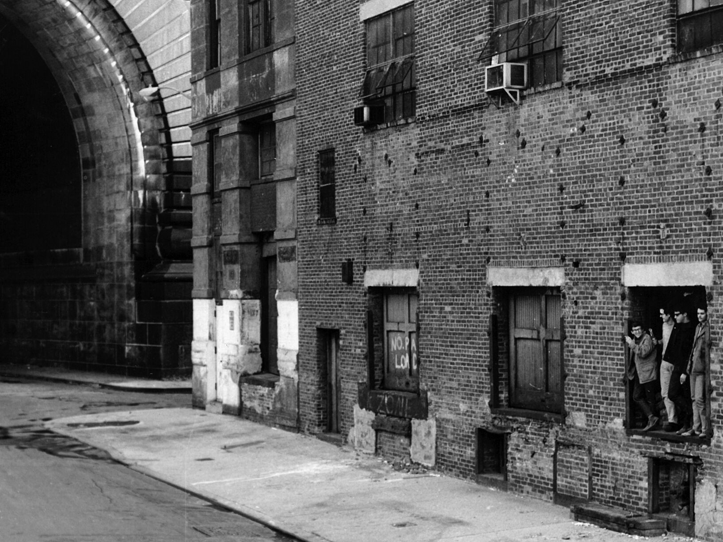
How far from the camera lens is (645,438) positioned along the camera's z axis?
13.7 m

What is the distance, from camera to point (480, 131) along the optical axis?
16512 millimetres

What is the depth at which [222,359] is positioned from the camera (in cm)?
2498

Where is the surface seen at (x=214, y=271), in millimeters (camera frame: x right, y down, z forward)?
(-3221, 0, 25681)

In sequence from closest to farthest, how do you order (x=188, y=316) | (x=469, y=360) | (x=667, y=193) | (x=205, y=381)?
1. (x=667, y=193)
2. (x=469, y=360)
3. (x=205, y=381)
4. (x=188, y=316)

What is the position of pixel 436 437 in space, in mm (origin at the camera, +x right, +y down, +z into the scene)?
(1113, 2471, 17508)

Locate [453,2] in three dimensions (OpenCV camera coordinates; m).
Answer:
(1.34, -3.90, 17.12)

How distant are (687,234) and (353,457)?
798 cm

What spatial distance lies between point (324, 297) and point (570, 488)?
23.9 ft

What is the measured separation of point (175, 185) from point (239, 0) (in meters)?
10.7

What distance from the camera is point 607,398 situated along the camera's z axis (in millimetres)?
14205

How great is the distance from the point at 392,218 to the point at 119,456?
6.03 m

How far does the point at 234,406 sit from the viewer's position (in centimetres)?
2446

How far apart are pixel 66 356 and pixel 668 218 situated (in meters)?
27.0

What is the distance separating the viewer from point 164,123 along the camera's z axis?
33.9 metres

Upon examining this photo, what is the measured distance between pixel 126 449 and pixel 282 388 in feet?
11.1

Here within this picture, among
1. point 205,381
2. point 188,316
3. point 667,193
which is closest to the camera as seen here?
point 667,193

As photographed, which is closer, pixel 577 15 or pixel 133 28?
pixel 577 15

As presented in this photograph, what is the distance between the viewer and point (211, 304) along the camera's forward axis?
25.7 m

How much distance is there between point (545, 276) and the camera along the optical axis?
15.2 meters

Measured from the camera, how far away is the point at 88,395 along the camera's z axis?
30.1 m

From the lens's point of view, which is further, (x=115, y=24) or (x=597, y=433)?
(x=115, y=24)

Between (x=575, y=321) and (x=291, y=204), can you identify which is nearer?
(x=575, y=321)
